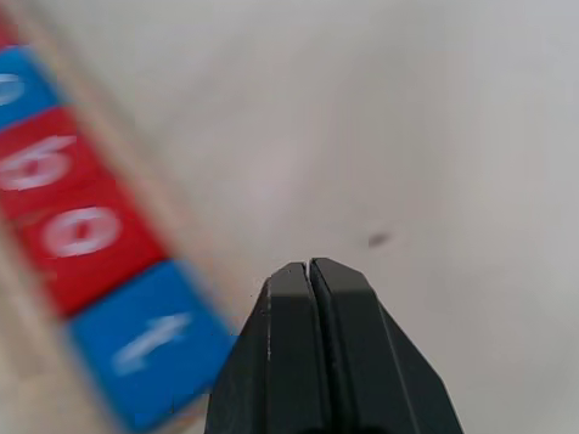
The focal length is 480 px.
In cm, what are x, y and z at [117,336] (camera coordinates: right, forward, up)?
(-3.8, 10.3, -2.6)

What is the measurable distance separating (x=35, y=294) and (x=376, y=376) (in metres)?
0.09

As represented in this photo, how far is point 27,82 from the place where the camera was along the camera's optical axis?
0.14 m

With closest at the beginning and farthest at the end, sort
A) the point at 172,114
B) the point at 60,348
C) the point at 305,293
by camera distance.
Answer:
the point at 305,293 → the point at 60,348 → the point at 172,114

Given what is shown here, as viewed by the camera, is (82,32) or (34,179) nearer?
(34,179)

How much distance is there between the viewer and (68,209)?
4.69 inches

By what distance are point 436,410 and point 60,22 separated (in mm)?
186

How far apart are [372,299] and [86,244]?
0.241ft

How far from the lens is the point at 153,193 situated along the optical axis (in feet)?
0.47

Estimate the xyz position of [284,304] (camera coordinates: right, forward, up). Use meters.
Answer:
(-0.001, 0.076, -0.014)

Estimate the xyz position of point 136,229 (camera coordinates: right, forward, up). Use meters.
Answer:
(-0.038, 0.118, -0.003)

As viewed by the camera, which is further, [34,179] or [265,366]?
[34,179]

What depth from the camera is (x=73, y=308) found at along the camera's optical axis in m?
0.11

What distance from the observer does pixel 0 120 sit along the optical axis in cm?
13.3

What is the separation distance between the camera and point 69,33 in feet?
0.58

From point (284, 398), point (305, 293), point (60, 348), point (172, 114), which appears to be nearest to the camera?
point (284, 398)

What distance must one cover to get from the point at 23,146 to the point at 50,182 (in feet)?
0.05

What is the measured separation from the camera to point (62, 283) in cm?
10.9

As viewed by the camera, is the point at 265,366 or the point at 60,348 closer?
the point at 265,366

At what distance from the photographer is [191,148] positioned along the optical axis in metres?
0.15

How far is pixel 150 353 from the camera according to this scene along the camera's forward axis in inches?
3.99
